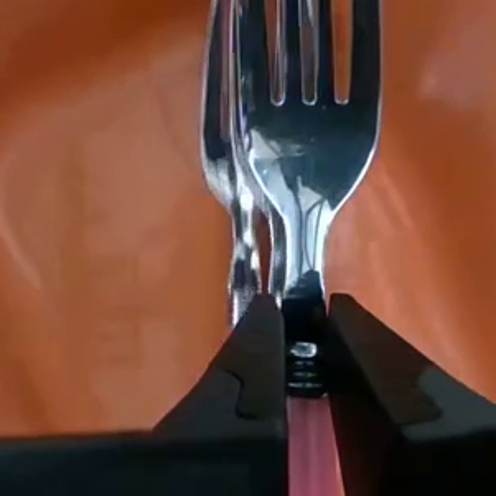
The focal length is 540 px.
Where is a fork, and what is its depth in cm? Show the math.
Pixel: (305, 131)
Edge pixels: (248, 172), (364, 172)
Apparent span = 364 − 248 = 116 px
True span ≈ 2.2 cm
Depth = focal length × true span / apparent span = 540 × 2.2 / 116 = 10.2 cm
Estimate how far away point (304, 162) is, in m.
0.102
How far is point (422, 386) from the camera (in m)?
0.069
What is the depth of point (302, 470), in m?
0.092
